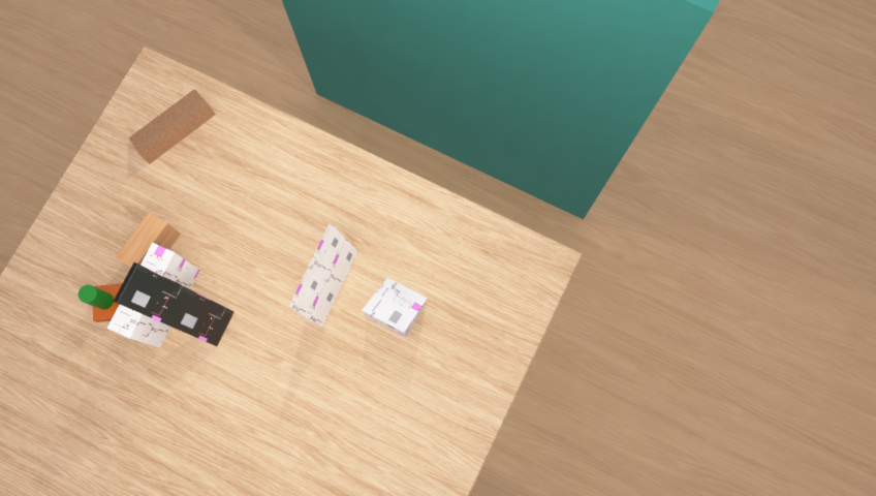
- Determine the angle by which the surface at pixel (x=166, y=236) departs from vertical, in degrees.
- 0 degrees
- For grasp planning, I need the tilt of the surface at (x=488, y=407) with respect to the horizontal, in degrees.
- 0 degrees
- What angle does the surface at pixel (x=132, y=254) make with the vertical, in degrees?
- 90 degrees
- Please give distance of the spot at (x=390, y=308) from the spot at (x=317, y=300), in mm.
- 102 millimetres
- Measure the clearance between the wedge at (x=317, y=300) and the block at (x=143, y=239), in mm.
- 225 millimetres
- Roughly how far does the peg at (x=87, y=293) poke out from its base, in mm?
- 61 millimetres
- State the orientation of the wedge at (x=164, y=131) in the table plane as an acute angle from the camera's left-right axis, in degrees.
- 40 degrees
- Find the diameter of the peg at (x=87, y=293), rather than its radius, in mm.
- 25 millimetres
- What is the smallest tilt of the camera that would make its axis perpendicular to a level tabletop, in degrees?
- 13 degrees
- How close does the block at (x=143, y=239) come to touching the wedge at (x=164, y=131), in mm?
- 95 millimetres
